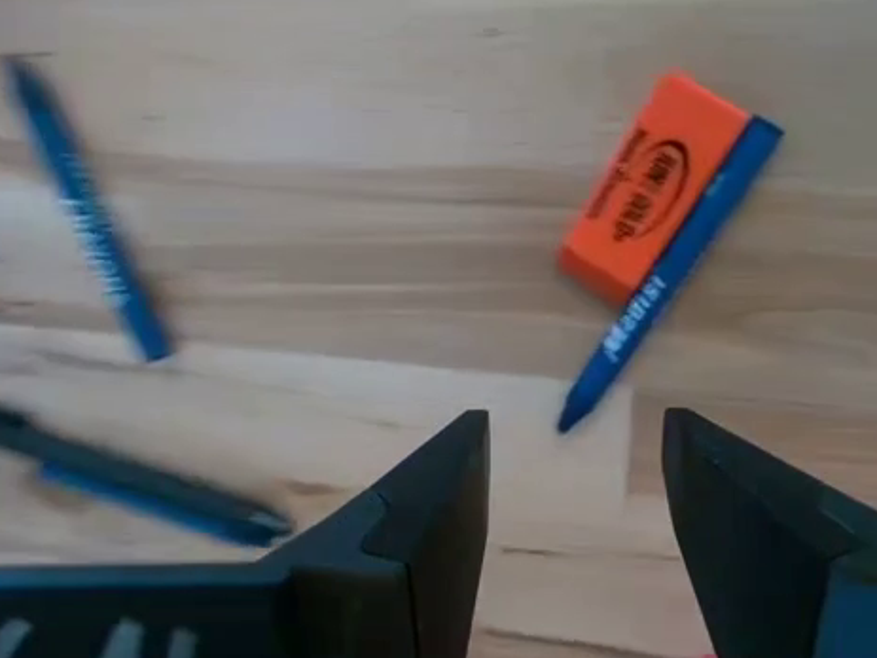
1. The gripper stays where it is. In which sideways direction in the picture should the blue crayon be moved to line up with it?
left
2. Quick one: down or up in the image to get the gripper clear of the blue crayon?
down
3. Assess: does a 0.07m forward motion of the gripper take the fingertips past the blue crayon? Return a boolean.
true
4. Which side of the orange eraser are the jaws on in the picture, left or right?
left
